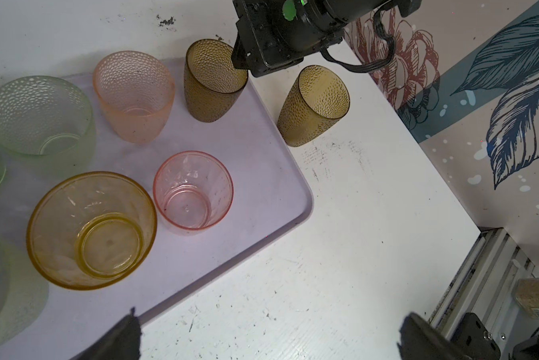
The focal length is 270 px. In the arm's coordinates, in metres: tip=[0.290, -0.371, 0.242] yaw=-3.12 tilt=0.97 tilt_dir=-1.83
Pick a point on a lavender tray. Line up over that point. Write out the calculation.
Lavender tray: pixel (261, 171)
Where the gripper would land: (185, 318)
Error right in the picture ≈ 0.081 m
Error up in the picture ≈ 0.170 m
Picture right, in the arm's axes = (cos(yaw), sin(yaw)) = (cos(-3.12), sin(-3.12)) = (-1.000, -0.022)
Picture up, in the arm's axes = (-sin(yaw), cos(yaw)) = (0.022, -1.000)
Move = error right × picture right + error up × picture up = 0.081 × (-1.000, -0.022) + 0.170 × (0.022, -1.000) = (-0.077, -0.172) m
New position = tip + move = (0.290, -0.371) + (-0.077, -0.172) = (0.213, -0.543) m
Distance to move = √((-0.077)² + (-0.172)²) = 0.188 m
Lined up already (within 0.02 m)? 0.188 ≥ 0.02, so no
